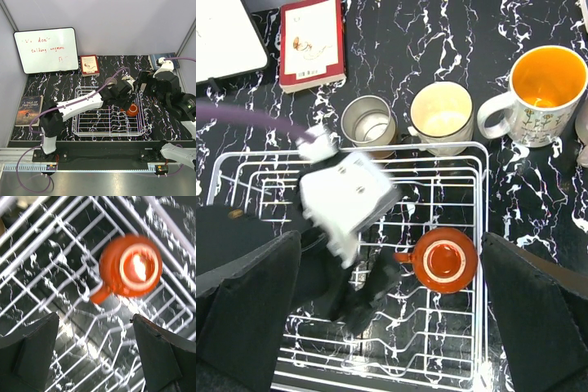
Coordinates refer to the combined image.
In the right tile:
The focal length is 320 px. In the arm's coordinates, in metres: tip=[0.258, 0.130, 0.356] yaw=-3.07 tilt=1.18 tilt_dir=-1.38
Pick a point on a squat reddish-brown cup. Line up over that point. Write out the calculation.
Squat reddish-brown cup: pixel (444, 259)
Spot straight below the gripper: (449, 273)
Offset right in the picture ≈ -0.005 m
Offset up in the picture ≈ 0.016 m
Picture right, in the arm's axes = (cos(yaw), sin(yaw)) = (cos(-3.07), sin(-3.07)) = (-0.997, -0.072)
Picture up, in the arm's axes = (-sin(yaw), cos(yaw)) = (0.072, -0.997)
Move = offset right × picture right + offset up × picture up = -0.005 × (-0.997, -0.072) + 0.016 × (0.072, -0.997) = (0.006, -0.016) m
Goal = tip + move = (0.258, 0.130) + (0.006, -0.016) = (0.264, 0.114) m
Distance to move = √(0.006² + (-0.016)²) = 0.017 m
Lined up before moving (within 0.02 m)? 0.017 < 0.02, so yes
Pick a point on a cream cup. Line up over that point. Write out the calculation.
Cream cup: pixel (442, 114)
Spot straight below the gripper: (449, 273)
Offset right in the picture ≈ -0.003 m
Offset up in the picture ≈ 0.256 m
Picture right, in the arm's axes = (cos(yaw), sin(yaw)) = (cos(-3.07), sin(-3.07)) = (-0.997, -0.072)
Picture up, in the arm's axes = (-sin(yaw), cos(yaw)) = (0.072, -0.997)
Move = offset right × picture right + offset up × picture up = -0.003 × (-0.997, -0.072) + 0.256 × (0.072, -0.997) = (0.021, -0.255) m
Goal = tip + move = (0.258, 0.130) + (0.021, -0.255) = (0.279, -0.125) m
Distance to move = √(0.021² + (-0.255)²) = 0.256 m
Lined up before moving (within 0.02 m)? 0.256 ≥ 0.02, so no
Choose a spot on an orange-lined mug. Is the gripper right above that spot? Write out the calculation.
Orange-lined mug: pixel (544, 86)
Spot straight below the gripper: (449, 273)
Offset right in the picture ≈ 0.143 m
Offset up in the picture ≈ 0.251 m
Picture right, in the arm's axes = (cos(yaw), sin(yaw)) = (cos(-3.07), sin(-3.07)) = (-0.997, -0.072)
Picture up, in the arm's axes = (-sin(yaw), cos(yaw)) = (0.072, -0.997)
Move = offset right × picture right + offset up × picture up = 0.143 × (-0.997, -0.072) + 0.251 × (0.072, -0.997) = (-0.124, -0.261) m
Goal = tip + move = (0.258, 0.130) + (-0.124, -0.261) = (0.134, -0.131) m
Distance to move = √((-0.124)² + (-0.261)²) = 0.289 m
Lined up (within 0.02 m)? 0.289 ≥ 0.02, so no
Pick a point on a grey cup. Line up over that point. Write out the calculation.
Grey cup: pixel (369, 122)
Spot straight below the gripper: (449, 273)
Offset right in the picture ≈ -0.121 m
Offset up in the picture ≈ 0.249 m
Picture right, in the arm's axes = (cos(yaw), sin(yaw)) = (cos(-3.07), sin(-3.07)) = (-0.997, -0.072)
Picture up, in the arm's axes = (-sin(yaw), cos(yaw)) = (0.072, -0.997)
Move = offset right × picture right + offset up × picture up = -0.121 × (-0.997, -0.072) + 0.249 × (0.072, -0.997) = (0.139, -0.240) m
Goal = tip + move = (0.258, 0.130) + (0.139, -0.240) = (0.397, -0.110) m
Distance to move = √(0.139² + (-0.240)²) = 0.277 m
Lined up before moving (within 0.02 m)? 0.277 ≥ 0.02, so no
